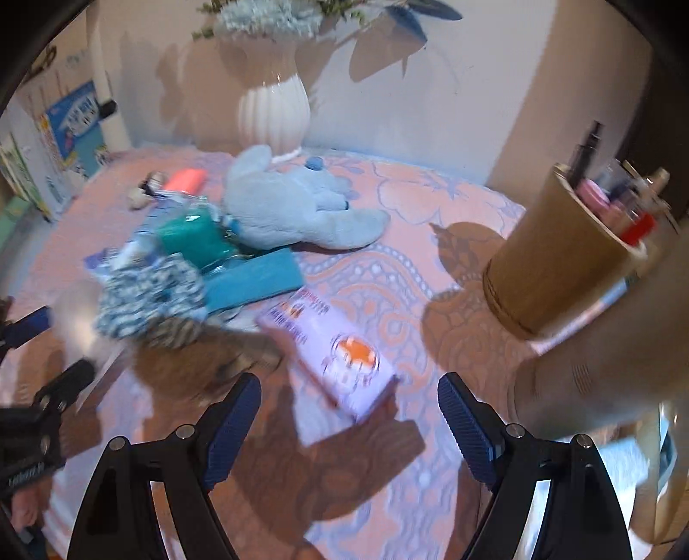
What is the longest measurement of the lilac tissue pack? About 3.0 inches
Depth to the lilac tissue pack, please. About 5.7 inches
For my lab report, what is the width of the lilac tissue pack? About 1.4 inches
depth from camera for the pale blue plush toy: About 6.8 inches
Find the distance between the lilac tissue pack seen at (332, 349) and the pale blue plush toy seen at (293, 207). About 4.0 inches
